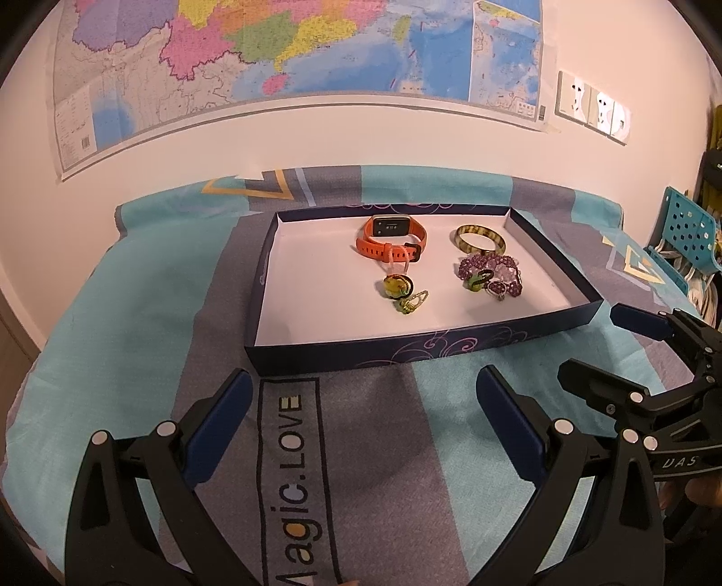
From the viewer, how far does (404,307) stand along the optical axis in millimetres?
213

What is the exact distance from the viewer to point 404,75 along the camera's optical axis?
0.972 feet

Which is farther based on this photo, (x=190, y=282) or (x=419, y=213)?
(x=419, y=213)

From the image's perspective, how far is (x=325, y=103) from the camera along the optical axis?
0.315 metres

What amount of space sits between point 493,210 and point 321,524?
0.366 metres

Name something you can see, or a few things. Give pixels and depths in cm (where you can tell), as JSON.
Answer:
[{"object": "purple bead bracelet", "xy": [514, 288]}, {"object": "map", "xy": [271, 54]}, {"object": "shallow dark blue box", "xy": [406, 352], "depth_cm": 17.3}, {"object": "orange watch", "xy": [391, 239]}, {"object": "teal perforated basket", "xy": [691, 235]}, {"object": "bedspread", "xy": [136, 316], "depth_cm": 20.2}]

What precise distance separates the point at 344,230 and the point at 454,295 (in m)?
0.145

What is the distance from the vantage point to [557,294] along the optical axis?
0.237 m

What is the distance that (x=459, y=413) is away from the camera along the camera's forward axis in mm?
154

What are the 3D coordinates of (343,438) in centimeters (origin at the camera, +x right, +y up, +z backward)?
(-1.2, -8.4, -14.3)

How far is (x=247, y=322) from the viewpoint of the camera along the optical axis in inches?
6.55

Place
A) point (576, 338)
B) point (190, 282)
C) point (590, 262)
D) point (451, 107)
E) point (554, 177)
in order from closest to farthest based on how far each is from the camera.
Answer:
point (576, 338) → point (190, 282) → point (590, 262) → point (451, 107) → point (554, 177)

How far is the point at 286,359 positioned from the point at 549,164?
527mm

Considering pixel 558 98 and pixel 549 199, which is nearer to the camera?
pixel 558 98

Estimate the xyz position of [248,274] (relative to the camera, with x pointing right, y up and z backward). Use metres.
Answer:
(-0.110, 0.016, -0.250)

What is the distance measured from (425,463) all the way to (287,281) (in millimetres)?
185

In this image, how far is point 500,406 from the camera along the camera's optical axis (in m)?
0.081

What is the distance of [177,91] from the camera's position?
0.256m
